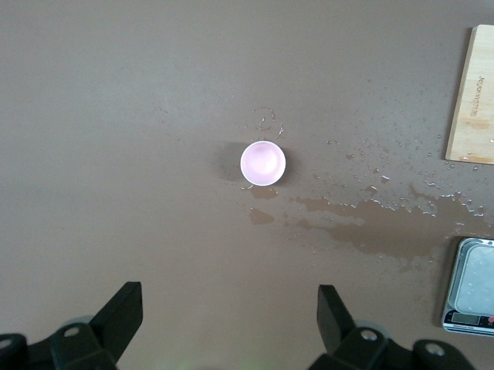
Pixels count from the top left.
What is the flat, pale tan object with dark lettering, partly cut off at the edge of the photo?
A wooden board
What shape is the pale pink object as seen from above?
Round
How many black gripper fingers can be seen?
Two
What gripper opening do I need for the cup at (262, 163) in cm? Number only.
8.3
